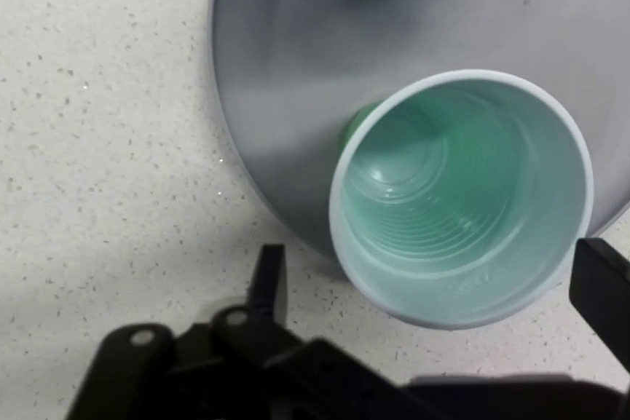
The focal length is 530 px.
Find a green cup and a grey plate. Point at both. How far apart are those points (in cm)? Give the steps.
Green cup: at (462, 199), depth ≈ 26.6 cm
Grey plate: at (569, 16), depth ≈ 29.0 cm
Offset in the image plane ≈ 11.9 cm
Depth offset = 29.0 - 26.6 = 2.4 cm
Straight-line distance = sqrt(offset in the image plane^2 + depth offset^2) = sqrt(11.9^2 + 2.4^2) = 12.1 cm
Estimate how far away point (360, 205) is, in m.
0.29
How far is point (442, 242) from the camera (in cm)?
24.7
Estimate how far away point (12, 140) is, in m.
0.28
